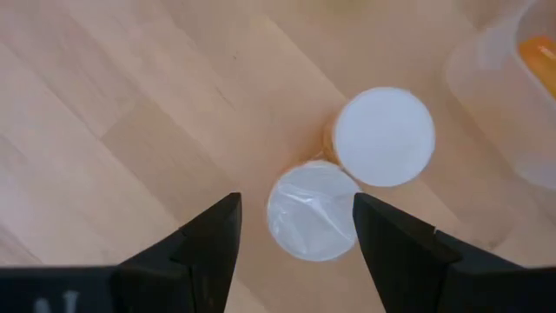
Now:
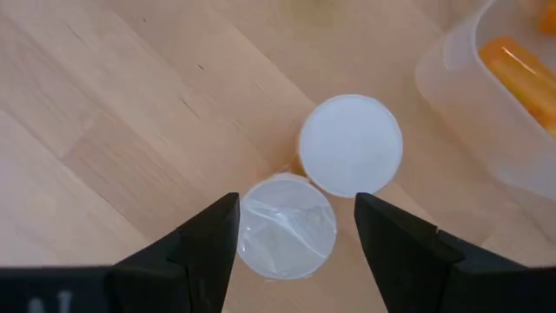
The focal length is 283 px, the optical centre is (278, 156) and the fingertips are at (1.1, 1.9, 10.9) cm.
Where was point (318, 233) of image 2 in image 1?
[347, 218]
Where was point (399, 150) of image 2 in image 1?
[431, 142]
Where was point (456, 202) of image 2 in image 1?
[478, 198]
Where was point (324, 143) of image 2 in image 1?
[359, 134]
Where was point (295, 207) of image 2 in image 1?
[327, 193]
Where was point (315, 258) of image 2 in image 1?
[344, 242]
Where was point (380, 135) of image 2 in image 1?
[414, 128]
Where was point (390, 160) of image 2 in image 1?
[422, 150]
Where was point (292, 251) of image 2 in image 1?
[322, 234]
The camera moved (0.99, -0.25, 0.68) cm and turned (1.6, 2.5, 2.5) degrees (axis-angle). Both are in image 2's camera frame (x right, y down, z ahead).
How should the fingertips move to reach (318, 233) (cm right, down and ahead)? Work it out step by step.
Match in image 1: (347, 218)
Lens distortion: small
Corrected for the turn = (347, 218) rotated by (-1.6, -2.5, -2.5) degrees = (337, 223)
Shift in x = 337 - 318 = 19 px
Pixels from centre = 337 - 278 = 59 px
Depth = (focal length · move right - pixels from centre · move ahead) / shift = (283 · 0.99 - 59 · 0.68) / 19 = (280.17 - 40.12) / 19 = 240.05 / 19 = 12.6 cm
Right of the camera = (x - centre x) · depth / focal length = (318 - 278) · 12.6 / 283 = 1.8 cm
Down from the camera = (y - centre y) · depth / focal length = (233 - 156) · 12.6 / 283 = 3.4 cm
Offset = (right, down, depth) - fingertips = (1.8, 3.4, 12.6) - (1.1, 1.9, 10.9) = (0.7, 1.5, 1.7) cm
Would closing now pinch that exact spot? no
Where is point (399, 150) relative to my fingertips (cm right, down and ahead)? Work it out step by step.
Match in image 1: (431, 142)
Lens distortion: small
Corrected for the turn = (431, 142) rotated by (-1.6, -2.5, -2.5) degrees = (415, 144)
Shift in x = 415 - 399 = 16 px
Pixels from centre = 415 - 278 = 137 px
Depth = (focal length · move right - pixels from centre · move ahead) / shift = (283 · 0.99 - 137 · 0.68) / 16 = (280.17 - 93.16) / 16 = 187.01 / 16 = 11.7 cm
Right of the camera = (x - centre x) · depth / focal length = (399 - 278) · 11.7 / 283 = 5.0 cm
Down from the camera = (y - centre y) · depth / focal length = (150 - 156) · 11.7 / 283 = -0.2 cm
Offset = (right, down, depth) - fingertips = (5.0, -0.2, 11.7) - (1.1, 1.9, 10.9) = (3.9, -2.1, 0.8) cm
Would closing now pinch that exact spot? maybe
